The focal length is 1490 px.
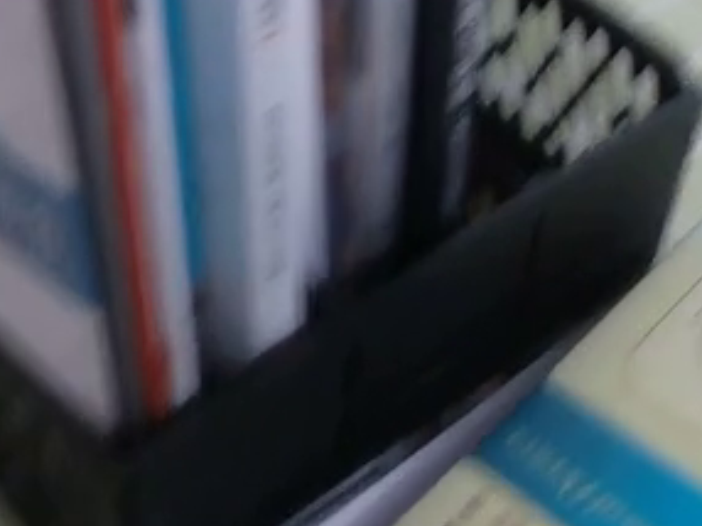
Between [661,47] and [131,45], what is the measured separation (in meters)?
0.252

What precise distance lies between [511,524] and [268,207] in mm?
126

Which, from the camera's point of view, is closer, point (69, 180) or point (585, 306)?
point (69, 180)

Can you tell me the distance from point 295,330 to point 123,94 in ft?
0.401

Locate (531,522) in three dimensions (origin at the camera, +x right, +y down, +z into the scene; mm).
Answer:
(55, 79, 451)

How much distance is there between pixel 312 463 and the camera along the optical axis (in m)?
0.487

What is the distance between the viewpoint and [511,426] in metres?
0.474

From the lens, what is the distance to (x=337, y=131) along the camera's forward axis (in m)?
0.458

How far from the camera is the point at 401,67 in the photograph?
450mm

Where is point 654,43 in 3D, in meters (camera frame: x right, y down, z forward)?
(0.109, -0.080, 0.532)

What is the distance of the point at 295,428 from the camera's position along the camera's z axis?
46.9cm

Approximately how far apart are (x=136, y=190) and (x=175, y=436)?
94 millimetres

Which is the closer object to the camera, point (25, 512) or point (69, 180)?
point (69, 180)

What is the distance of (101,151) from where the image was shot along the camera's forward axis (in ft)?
1.160

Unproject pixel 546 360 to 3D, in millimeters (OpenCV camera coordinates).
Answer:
(69, 35, 527)

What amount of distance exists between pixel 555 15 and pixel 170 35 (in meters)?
0.242

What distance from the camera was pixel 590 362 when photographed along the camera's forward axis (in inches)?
19.37

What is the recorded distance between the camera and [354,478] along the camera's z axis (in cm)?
50.5

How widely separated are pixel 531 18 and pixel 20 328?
0.243 m

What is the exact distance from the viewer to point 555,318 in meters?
0.540
